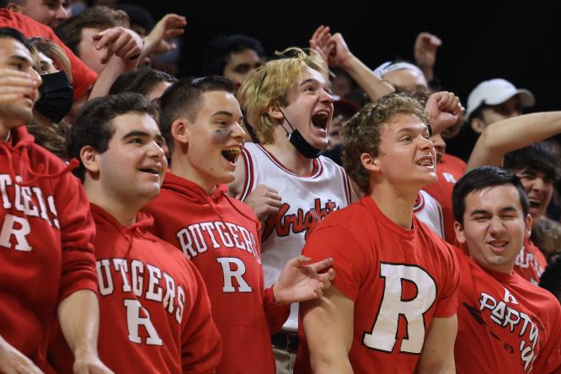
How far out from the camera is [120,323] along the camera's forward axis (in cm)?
660

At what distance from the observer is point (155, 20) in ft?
58.7

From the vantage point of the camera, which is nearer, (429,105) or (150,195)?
(150,195)

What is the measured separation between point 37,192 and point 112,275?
1.99 ft

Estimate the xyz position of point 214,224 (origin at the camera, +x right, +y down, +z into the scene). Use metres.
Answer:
(-0.23, 0.13, 7.76)

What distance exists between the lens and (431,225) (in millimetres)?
9639

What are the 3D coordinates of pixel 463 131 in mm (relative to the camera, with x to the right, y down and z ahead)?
(1351, -407, 16740)

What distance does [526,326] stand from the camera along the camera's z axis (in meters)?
8.49

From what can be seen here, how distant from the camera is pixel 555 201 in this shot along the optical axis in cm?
1564

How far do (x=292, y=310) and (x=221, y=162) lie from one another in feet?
2.52

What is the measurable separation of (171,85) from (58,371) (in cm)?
214

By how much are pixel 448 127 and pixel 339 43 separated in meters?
0.90

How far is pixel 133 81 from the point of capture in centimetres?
903

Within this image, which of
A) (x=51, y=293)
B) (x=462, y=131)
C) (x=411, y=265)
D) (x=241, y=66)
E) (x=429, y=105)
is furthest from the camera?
(x=462, y=131)

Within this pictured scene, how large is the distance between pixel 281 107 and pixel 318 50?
5.19ft

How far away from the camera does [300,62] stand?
372 inches

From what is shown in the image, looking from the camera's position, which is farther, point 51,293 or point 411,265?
point 411,265

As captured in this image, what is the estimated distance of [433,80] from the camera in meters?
12.8

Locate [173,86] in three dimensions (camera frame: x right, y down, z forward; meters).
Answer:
(-0.40, -0.37, 8.43)

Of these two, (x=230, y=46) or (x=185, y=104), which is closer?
(x=185, y=104)

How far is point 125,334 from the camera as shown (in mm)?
6577

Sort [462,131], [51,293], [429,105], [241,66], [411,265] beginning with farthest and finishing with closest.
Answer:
[462,131]
[241,66]
[429,105]
[411,265]
[51,293]

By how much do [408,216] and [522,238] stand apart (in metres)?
1.11
